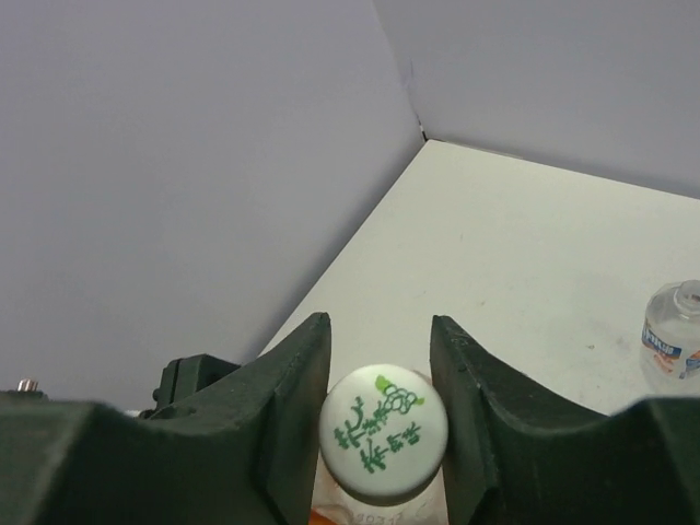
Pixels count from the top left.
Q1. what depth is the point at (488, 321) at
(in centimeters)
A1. The z-distance from the camera to the point at (488, 321) is 67.3 centimeters.

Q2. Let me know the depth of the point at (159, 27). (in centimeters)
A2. In camera coordinates, the point at (159, 27) has a depth of 54.8 centimeters.

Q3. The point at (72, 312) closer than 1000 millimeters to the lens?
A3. yes

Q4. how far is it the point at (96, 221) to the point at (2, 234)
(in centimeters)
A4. Taking depth into account, the point at (96, 221) and the point at (2, 234) are 8.8 centimeters apart.

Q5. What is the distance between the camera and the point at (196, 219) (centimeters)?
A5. The range from the camera to the point at (196, 219) is 65.9 centimeters.

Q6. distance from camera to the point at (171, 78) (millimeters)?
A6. Seen from the camera, the point at (171, 78) lies at a depth of 576 millimeters.

